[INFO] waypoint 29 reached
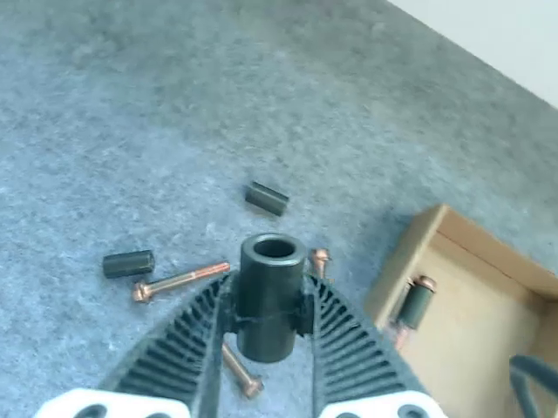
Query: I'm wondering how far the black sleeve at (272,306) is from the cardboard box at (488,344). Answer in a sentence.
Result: Measured in 3D, the distance from the cardboard box at (488,344) to the black sleeve at (272,306) is 29.6 cm.
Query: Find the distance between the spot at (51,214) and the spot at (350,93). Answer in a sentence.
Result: The estimated distance from the spot at (350,93) to the spot at (51,214) is 27.4 cm.
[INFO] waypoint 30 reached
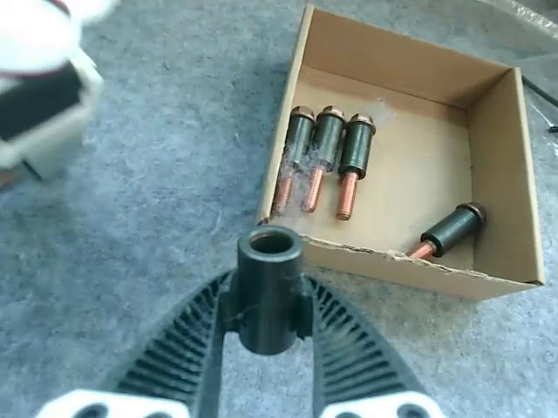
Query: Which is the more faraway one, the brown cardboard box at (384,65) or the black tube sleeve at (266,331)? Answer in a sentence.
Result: Of the brown cardboard box at (384,65) and the black tube sleeve at (266,331), the camera is farther from the brown cardboard box.
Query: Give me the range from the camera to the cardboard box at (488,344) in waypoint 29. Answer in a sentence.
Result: The distance between the lens and the cardboard box at (488,344) in waypoint 29 is 33.7 cm.
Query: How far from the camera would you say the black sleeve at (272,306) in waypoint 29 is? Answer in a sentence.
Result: The depth at the black sleeve at (272,306) in waypoint 29 is 11.4 cm.
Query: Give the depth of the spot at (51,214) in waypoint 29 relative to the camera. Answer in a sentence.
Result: In camera coordinates, the spot at (51,214) in waypoint 29 has a depth of 30.8 cm.
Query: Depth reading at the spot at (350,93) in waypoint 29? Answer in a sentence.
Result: The depth of the spot at (350,93) in waypoint 29 is 36.9 cm.
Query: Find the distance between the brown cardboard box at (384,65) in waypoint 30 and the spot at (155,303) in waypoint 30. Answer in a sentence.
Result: Measured point to point, the brown cardboard box at (384,65) in waypoint 30 and the spot at (155,303) in waypoint 30 are 22.0 cm apart.
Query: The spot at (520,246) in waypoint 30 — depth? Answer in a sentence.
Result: Measured from the camera, the spot at (520,246) in waypoint 30 is 22.3 cm away.
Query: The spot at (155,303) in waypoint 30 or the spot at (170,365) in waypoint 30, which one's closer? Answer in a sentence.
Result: Of the spot at (170,365) in waypoint 30 and the spot at (155,303) in waypoint 30, the lower depth value goes to the spot at (170,365) in waypoint 30.
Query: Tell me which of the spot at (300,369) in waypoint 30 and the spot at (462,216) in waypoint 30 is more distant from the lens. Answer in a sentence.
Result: Of the spot at (300,369) in waypoint 30 and the spot at (462,216) in waypoint 30, the one sitting further away is the spot at (462,216) in waypoint 30.
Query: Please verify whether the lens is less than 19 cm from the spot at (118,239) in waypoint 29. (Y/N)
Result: N.
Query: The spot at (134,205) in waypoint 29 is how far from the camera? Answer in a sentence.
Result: The spot at (134,205) in waypoint 29 is at a depth of 31.9 cm.
